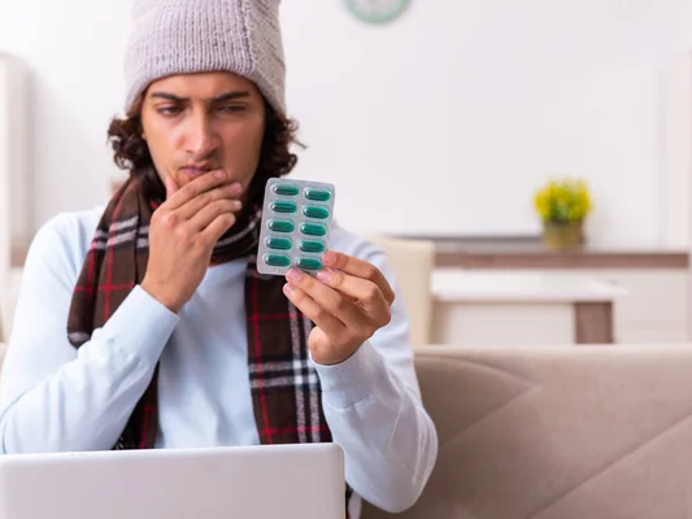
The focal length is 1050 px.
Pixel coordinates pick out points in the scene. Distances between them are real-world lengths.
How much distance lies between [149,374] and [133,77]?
0.37 m

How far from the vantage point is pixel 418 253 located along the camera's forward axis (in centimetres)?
251

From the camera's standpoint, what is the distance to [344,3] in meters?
4.58

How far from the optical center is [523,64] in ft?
15.1

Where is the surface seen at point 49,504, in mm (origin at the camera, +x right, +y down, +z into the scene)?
(-186, 154, 663)

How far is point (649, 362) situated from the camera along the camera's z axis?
1297 mm

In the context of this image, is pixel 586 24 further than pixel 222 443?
Yes

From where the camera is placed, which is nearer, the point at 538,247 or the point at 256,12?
the point at 256,12

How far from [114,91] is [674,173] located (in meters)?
2.43

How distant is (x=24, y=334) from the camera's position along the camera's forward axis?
3.85ft

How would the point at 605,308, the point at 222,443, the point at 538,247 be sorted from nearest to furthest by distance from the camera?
the point at 222,443 → the point at 605,308 → the point at 538,247

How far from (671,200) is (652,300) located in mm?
515

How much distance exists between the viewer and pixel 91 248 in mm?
1248

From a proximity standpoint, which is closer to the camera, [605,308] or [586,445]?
[586,445]

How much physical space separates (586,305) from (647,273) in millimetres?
1832

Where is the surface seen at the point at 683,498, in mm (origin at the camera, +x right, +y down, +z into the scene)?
(403, 286, 1259)

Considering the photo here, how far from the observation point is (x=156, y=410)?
1165mm

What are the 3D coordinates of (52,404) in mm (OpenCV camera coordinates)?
(-307, 152, 1104)

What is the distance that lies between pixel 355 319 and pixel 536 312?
1.65 metres

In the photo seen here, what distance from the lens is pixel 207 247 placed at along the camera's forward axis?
114cm

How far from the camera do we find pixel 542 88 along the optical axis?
460 centimetres

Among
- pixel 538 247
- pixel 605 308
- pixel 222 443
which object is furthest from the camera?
pixel 538 247

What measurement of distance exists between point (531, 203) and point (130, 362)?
3.68 metres
